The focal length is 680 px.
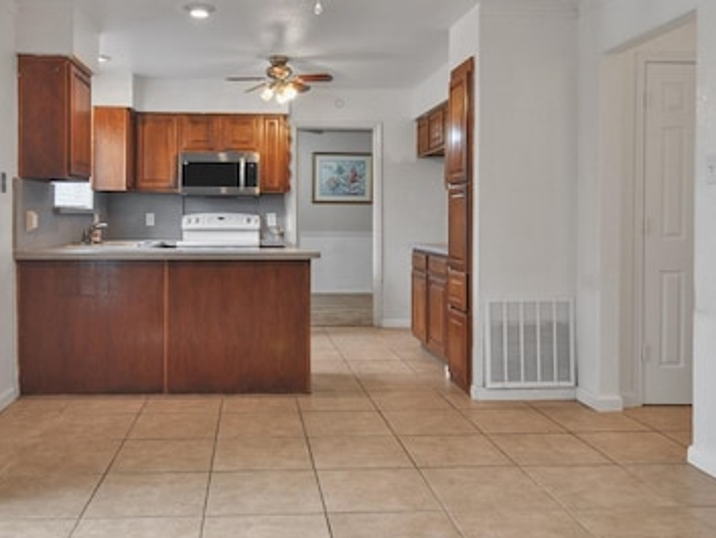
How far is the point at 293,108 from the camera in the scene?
21.5 ft

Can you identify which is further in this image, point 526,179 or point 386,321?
point 386,321

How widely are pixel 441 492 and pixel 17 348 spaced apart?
273 cm

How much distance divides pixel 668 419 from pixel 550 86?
204 cm

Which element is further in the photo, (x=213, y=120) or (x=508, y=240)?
(x=213, y=120)

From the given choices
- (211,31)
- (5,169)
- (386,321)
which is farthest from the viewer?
(386,321)

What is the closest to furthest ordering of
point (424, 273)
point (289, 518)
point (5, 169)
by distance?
point (289, 518)
point (5, 169)
point (424, 273)

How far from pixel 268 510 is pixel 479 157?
8.18ft

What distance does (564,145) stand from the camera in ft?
14.1

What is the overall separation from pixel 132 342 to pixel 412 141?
3.70 meters

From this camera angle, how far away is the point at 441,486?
294cm

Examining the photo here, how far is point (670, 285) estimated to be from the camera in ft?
13.9

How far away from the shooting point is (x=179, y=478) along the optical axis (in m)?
2.91

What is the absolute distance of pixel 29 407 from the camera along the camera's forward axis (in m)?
3.87

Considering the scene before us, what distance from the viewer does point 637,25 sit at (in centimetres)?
360

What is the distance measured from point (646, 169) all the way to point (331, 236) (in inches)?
217

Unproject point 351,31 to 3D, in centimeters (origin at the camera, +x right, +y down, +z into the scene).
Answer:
(-5, -165, 461)

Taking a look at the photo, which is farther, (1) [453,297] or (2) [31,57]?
(1) [453,297]

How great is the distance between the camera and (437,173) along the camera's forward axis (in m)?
6.84

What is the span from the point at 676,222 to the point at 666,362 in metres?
0.84

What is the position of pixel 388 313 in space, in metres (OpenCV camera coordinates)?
(0.29, 0.44, 7.01)

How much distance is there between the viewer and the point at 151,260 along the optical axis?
4134 millimetres

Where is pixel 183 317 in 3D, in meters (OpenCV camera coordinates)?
(-1.11, 0.31, 4.21)
